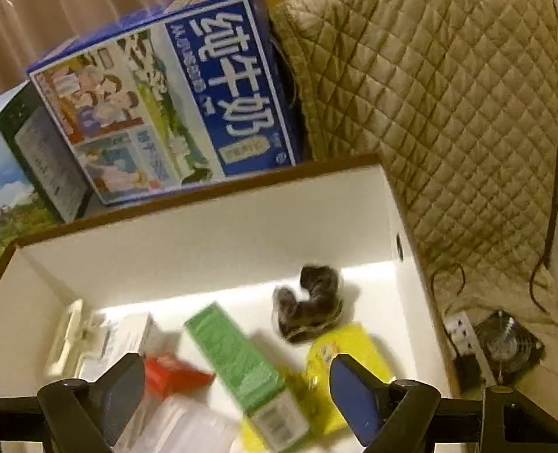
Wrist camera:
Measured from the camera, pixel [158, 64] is 0.435 m away.
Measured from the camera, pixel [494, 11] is 0.470 m away.
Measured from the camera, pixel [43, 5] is 1.132 m away.
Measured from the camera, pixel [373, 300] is 0.360 m away.
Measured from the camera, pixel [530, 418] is 0.072 m away.
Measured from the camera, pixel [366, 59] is 0.502 m away.
